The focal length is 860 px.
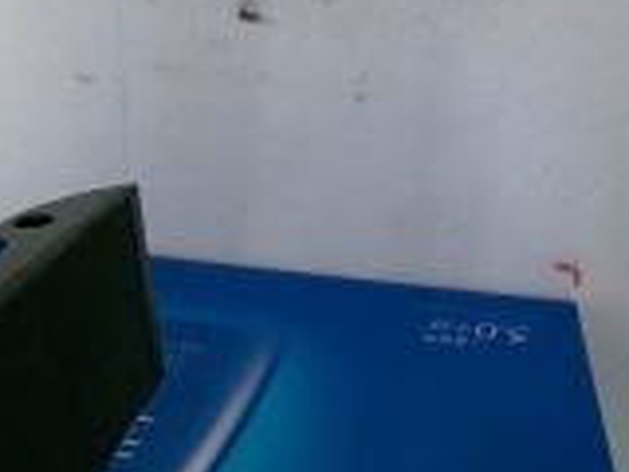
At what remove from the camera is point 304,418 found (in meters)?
0.223

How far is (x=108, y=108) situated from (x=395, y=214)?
0.324 feet

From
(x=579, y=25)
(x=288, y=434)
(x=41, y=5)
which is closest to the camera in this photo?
(x=288, y=434)

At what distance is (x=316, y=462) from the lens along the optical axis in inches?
8.18

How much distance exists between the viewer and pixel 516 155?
0.903 ft

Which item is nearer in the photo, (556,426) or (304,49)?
(556,426)

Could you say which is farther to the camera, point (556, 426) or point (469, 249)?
point (469, 249)

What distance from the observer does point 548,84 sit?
265mm

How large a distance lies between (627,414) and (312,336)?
0.128m

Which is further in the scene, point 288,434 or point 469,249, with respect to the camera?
point 469,249

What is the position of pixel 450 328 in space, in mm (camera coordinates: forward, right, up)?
(270, 43, -29)

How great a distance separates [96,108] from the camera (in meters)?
0.293

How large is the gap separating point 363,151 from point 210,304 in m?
0.068

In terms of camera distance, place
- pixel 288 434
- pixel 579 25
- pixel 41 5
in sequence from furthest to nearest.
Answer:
pixel 41 5, pixel 579 25, pixel 288 434

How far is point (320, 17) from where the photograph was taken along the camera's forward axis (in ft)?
0.884

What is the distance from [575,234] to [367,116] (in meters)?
0.081

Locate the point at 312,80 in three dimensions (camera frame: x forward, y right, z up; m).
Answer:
(0.277, 0.000, 0.050)

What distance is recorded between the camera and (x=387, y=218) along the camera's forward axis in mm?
291

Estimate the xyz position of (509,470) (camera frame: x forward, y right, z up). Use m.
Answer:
(0.205, 0.047, -0.057)

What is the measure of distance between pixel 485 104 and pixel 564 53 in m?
0.030

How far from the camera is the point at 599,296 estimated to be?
0.949 ft

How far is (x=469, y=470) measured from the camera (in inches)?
8.07

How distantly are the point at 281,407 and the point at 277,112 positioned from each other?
0.331 feet
